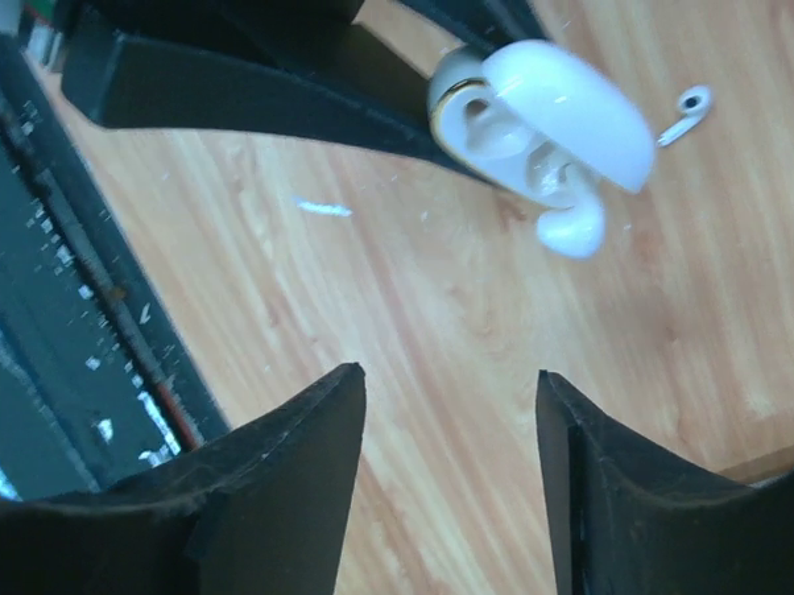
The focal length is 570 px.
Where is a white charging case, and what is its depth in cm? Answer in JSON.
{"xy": [536, 122], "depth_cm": 12.7}
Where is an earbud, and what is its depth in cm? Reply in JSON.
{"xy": [695, 102], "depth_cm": 27.2}
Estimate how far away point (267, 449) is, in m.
0.089
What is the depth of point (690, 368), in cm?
31.3
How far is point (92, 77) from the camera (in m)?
0.106
